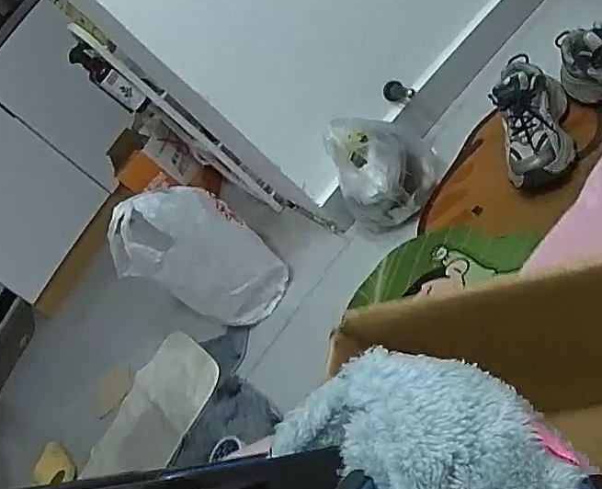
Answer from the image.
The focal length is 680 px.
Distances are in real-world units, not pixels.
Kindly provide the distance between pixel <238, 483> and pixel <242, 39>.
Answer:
Approximately 111 centimeters.
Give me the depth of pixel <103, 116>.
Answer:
Approximately 225 centimeters.
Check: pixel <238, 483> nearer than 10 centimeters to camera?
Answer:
No.
